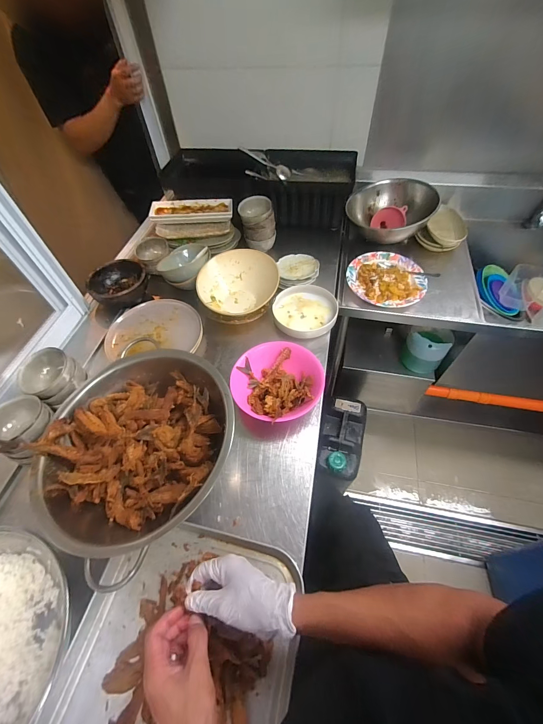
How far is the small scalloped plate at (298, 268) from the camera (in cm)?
97.8
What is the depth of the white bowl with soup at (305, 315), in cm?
90.2
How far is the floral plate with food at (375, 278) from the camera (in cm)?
98.0
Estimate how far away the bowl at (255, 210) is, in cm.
101.4
